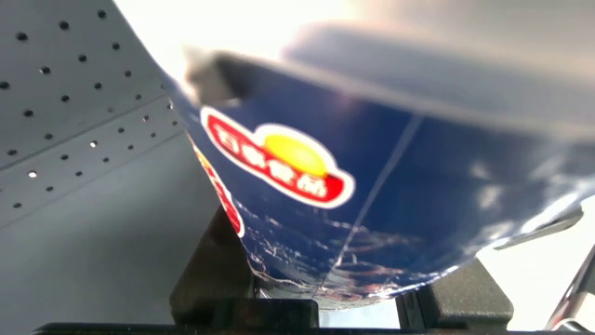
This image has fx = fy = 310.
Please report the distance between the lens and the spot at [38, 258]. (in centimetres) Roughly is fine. ~23 centimetres
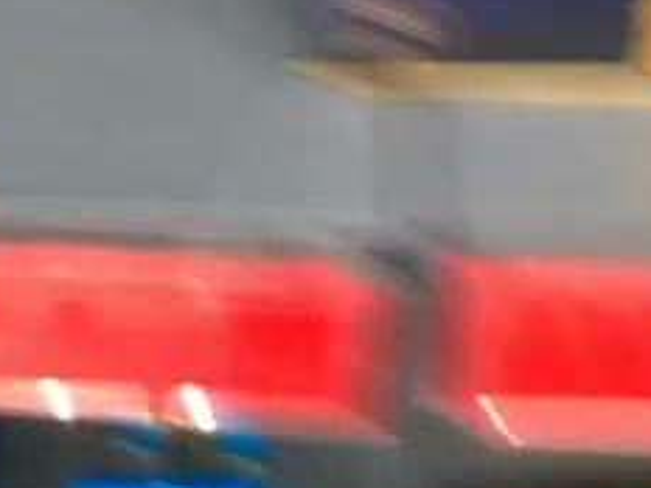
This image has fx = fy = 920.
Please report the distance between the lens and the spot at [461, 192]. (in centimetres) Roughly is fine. ~22 centimetres
